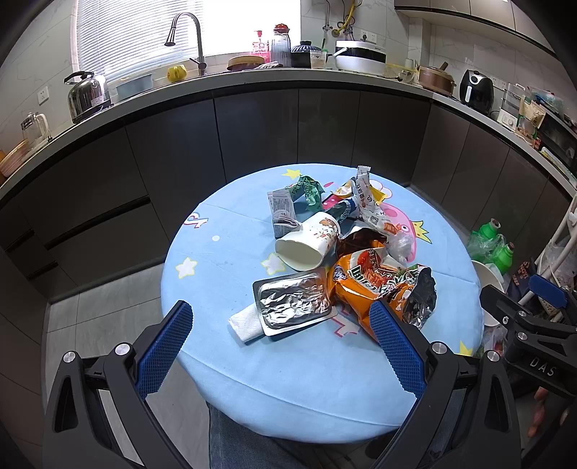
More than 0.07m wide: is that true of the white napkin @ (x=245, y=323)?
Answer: No
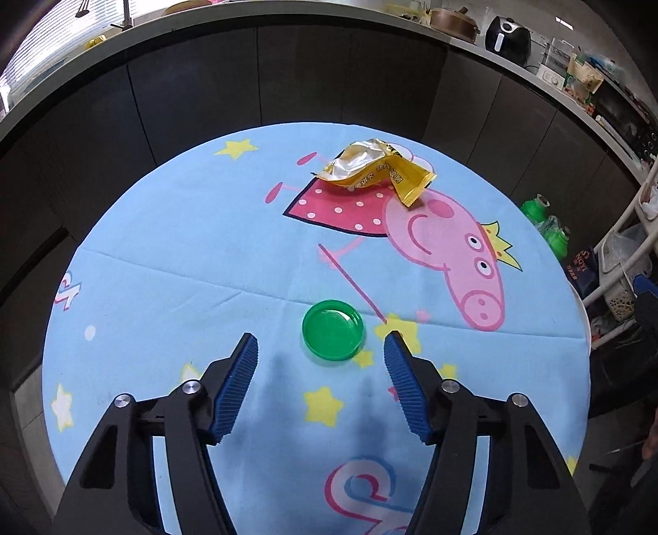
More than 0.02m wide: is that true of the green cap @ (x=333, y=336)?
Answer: Yes
